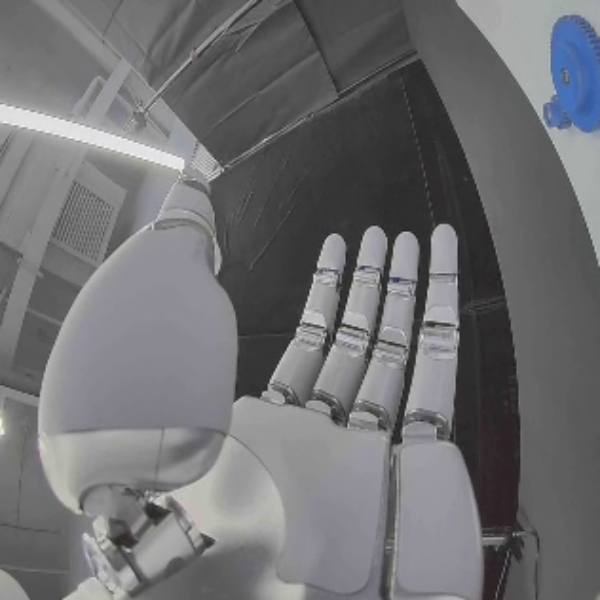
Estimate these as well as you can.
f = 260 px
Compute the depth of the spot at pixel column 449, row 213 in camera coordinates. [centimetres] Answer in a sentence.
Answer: I'd estimate 75.4 cm.
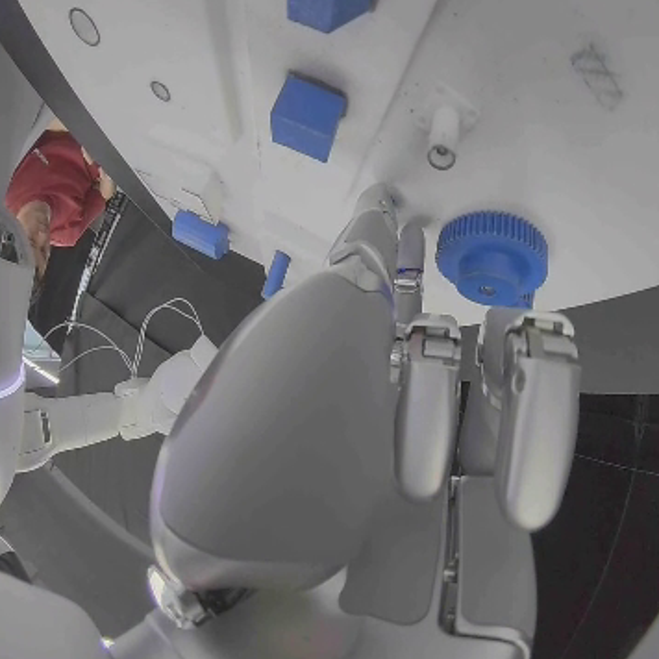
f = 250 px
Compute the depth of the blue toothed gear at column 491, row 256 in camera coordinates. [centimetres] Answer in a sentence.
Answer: I'd estimate 10.4 cm.
